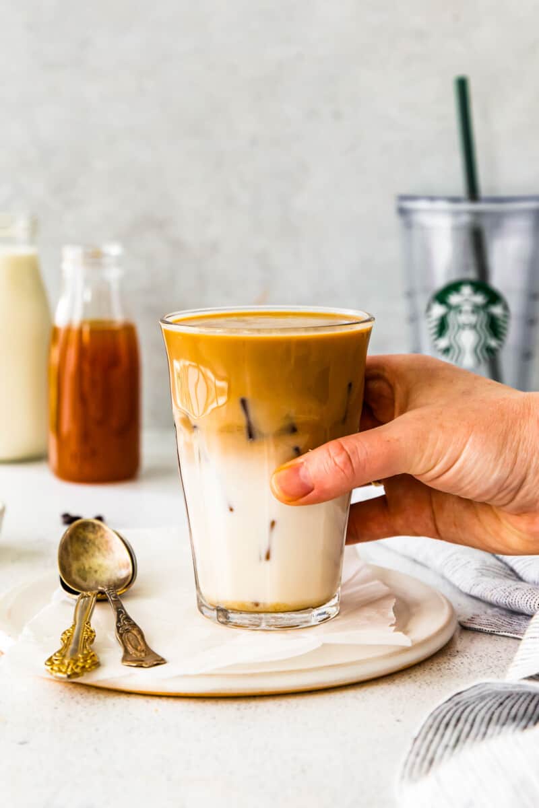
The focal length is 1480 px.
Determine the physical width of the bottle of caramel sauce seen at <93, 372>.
5.0 centimeters
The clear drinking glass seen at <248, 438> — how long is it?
11.8 centimeters
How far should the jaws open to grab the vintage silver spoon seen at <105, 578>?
2.8 centimeters
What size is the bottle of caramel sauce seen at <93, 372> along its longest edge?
12.8 centimeters
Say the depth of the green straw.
87.2 centimeters
